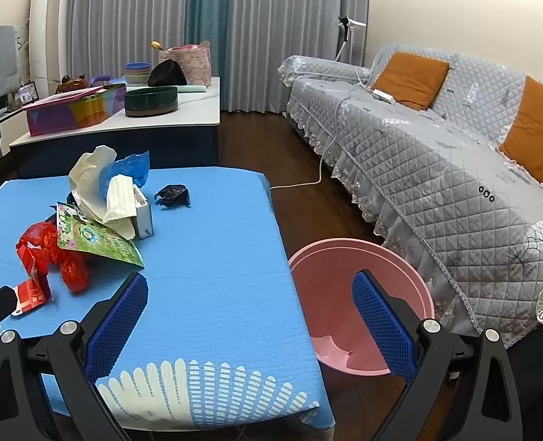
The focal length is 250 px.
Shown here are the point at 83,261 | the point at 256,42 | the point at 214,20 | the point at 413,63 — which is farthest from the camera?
the point at 256,42

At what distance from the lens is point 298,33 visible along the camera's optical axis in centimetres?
183.7

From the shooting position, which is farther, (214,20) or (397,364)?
(214,20)

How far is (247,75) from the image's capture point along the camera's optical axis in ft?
6.60

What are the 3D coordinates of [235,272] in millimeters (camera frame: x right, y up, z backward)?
(-44, -65, -305)

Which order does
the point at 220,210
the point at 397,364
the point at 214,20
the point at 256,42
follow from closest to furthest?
the point at 397,364 → the point at 220,210 → the point at 214,20 → the point at 256,42

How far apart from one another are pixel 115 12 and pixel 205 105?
6.654 ft

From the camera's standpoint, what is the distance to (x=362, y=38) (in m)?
1.87

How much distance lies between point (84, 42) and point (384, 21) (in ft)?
8.95

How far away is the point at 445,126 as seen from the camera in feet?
2.77

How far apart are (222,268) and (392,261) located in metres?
0.29

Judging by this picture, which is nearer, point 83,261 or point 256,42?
point 83,261

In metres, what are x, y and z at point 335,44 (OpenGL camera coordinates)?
(0.659, 1.672, -1.948)

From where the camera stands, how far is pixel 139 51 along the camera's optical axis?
163.7cm

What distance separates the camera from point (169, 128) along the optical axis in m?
0.46

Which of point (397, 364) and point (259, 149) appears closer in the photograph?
point (397, 364)

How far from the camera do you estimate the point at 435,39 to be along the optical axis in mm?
1061

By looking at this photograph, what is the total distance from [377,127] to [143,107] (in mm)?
708

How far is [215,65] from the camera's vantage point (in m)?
1.86

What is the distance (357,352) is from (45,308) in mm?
579

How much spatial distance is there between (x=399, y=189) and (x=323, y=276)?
411 millimetres

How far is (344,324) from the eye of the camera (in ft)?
1.68

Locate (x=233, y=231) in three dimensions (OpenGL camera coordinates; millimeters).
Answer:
(-55, -17, -367)
